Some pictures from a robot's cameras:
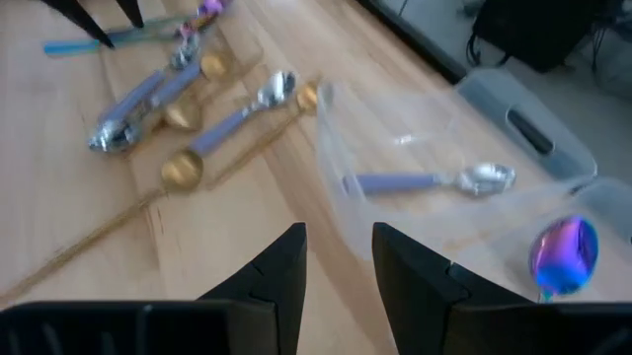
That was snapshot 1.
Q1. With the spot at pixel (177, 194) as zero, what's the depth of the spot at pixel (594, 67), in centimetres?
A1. The camera's distance to the spot at pixel (594, 67) is greater than its distance to the spot at pixel (177, 194) by 178.7 centimeters.

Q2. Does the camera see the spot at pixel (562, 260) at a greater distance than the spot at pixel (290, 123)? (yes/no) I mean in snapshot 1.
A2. No

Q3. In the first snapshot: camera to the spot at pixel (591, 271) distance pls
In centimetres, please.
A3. Along the camera's viewing axis, the spot at pixel (591, 271) is 23.7 centimeters out.

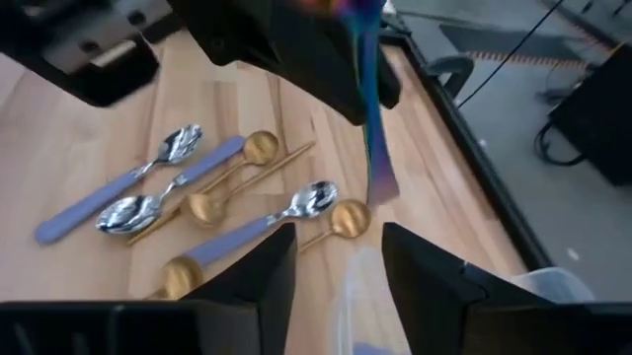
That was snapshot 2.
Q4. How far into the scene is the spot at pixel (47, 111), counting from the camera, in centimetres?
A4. The camera sees the spot at pixel (47, 111) at a depth of 32.5 centimeters.

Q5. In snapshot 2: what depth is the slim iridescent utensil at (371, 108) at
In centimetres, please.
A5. In camera coordinates, the slim iridescent utensil at (371, 108) has a depth of 9.6 centimeters.

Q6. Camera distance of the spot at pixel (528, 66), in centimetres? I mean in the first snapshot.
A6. The camera is separated from the spot at pixel (528, 66) by 201.7 centimeters.

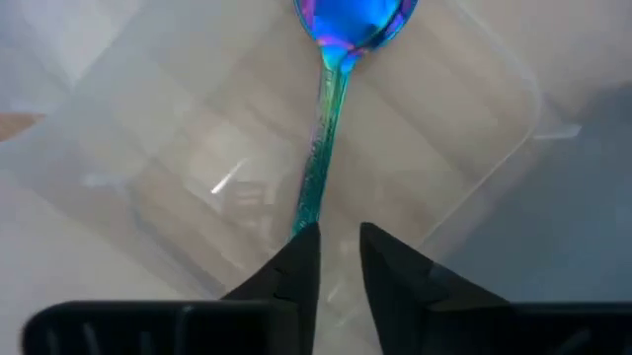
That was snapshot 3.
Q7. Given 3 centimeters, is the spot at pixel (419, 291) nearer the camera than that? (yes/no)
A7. No

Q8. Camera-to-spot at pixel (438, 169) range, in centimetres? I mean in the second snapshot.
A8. Along the camera's viewing axis, the spot at pixel (438, 169) is 40.6 centimeters out.

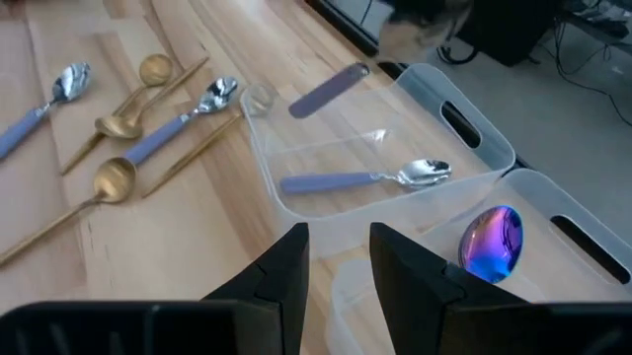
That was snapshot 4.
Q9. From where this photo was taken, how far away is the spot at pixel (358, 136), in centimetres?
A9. The camera is separated from the spot at pixel (358, 136) by 35.5 centimeters.

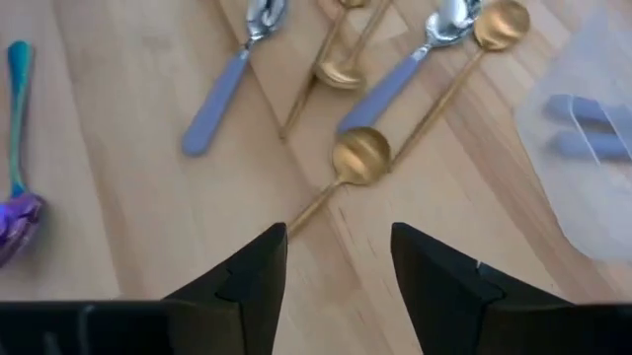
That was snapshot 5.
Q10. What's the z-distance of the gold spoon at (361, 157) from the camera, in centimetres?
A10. Measured from the camera, the gold spoon at (361, 157) is 21.1 centimeters away.

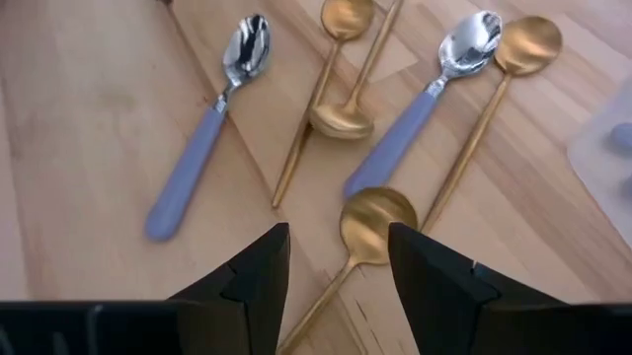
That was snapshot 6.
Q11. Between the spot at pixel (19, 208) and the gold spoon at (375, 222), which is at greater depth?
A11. Out of the spot at pixel (19, 208) and the gold spoon at (375, 222), the one further from the camera is the spot at pixel (19, 208).

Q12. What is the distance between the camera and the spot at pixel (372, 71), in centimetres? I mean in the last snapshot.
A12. The camera sees the spot at pixel (372, 71) at a depth of 22.1 centimeters.

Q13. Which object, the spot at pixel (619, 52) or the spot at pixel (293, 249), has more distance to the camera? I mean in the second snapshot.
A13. Of the spot at pixel (619, 52) and the spot at pixel (293, 249), the one with the larger depth is the spot at pixel (619, 52).

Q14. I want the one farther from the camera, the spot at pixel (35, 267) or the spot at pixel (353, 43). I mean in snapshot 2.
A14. In terms of distance to the camera, between the spot at pixel (35, 267) and the spot at pixel (353, 43) the larger belongs to the spot at pixel (35, 267).

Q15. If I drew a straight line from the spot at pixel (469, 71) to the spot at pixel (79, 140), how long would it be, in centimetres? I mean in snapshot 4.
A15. The actual distance between the spot at pixel (469, 71) and the spot at pixel (79, 140) is close to 214.1 centimeters.

